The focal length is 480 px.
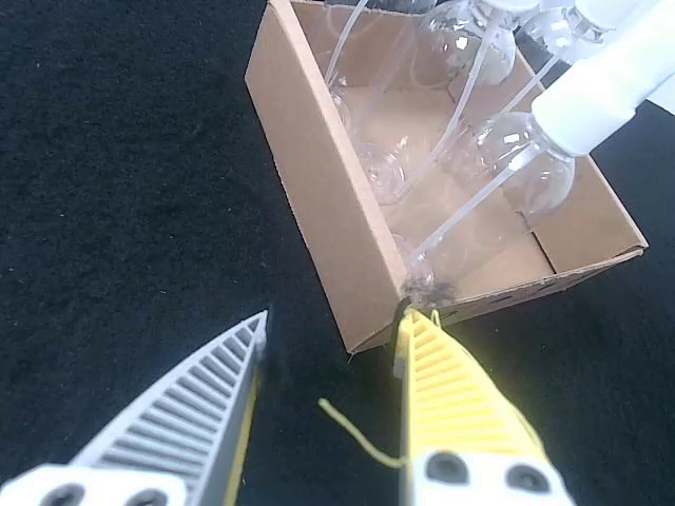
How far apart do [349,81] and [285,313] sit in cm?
15.8

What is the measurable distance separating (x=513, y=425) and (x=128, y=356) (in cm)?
13.8

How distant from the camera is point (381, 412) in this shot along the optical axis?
0.655 feet

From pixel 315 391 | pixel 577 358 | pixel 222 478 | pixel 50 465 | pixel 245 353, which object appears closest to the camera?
pixel 222 478

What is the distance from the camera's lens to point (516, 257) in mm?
277

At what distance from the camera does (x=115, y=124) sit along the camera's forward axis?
0.23m

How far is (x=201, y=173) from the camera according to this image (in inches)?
8.98

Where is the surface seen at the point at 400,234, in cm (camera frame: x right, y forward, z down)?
(3.9, 24.7, -0.8)

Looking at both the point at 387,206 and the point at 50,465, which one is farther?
the point at 387,206

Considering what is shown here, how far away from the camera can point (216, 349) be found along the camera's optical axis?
0.11 meters

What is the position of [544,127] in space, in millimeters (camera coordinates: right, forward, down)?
(66, 145, -37)

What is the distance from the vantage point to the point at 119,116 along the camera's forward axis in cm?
22.8

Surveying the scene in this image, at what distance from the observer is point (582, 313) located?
0.888ft

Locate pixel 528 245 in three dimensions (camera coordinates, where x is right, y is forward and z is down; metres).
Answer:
(0.121, 0.285, -0.003)

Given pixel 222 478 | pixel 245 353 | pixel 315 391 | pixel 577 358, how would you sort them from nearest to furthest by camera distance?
pixel 222 478, pixel 245 353, pixel 315 391, pixel 577 358

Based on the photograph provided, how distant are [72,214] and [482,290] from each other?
19.8cm

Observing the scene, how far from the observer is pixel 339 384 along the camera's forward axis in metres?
0.20

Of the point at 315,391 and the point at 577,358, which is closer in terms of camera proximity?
the point at 315,391

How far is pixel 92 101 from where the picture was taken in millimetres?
227

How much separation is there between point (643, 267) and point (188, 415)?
321 millimetres

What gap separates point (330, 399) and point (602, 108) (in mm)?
139

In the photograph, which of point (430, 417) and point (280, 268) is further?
point (280, 268)

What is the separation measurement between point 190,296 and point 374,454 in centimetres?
9.7
